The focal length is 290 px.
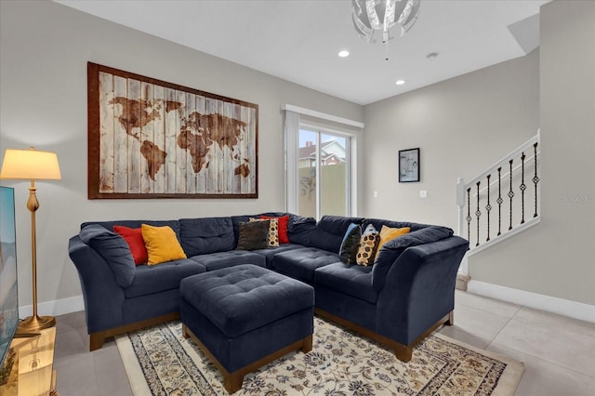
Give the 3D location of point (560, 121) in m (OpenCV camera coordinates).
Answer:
(2.52, -0.74, 2.76)

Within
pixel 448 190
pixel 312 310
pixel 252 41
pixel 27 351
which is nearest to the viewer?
pixel 27 351

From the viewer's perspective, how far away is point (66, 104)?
2.70 m

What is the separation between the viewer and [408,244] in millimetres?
1989

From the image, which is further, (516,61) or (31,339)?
(516,61)

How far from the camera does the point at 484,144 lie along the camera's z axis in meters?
4.08

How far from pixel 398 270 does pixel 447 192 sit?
307 cm

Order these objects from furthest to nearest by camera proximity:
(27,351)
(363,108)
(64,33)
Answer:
(363,108)
(64,33)
(27,351)

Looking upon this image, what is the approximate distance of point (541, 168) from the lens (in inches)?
113

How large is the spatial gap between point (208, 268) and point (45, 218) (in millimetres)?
1539

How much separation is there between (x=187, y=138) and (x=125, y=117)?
0.66 metres

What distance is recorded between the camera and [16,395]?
3.22ft

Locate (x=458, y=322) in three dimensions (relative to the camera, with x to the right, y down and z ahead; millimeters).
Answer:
(1444, 1111, 2568)

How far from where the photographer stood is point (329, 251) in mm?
3295

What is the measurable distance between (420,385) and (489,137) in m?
3.63

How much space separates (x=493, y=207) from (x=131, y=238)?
4460 millimetres

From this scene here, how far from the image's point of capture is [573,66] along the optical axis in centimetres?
268

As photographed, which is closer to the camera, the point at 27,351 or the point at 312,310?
the point at 27,351

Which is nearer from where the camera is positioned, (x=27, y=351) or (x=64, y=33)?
(x=27, y=351)

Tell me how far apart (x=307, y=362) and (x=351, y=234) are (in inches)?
48.0

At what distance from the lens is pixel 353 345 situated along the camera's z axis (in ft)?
7.04

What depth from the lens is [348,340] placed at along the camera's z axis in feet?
7.27

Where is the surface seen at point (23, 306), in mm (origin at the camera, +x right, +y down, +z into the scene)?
(-2398, 948, 2512)
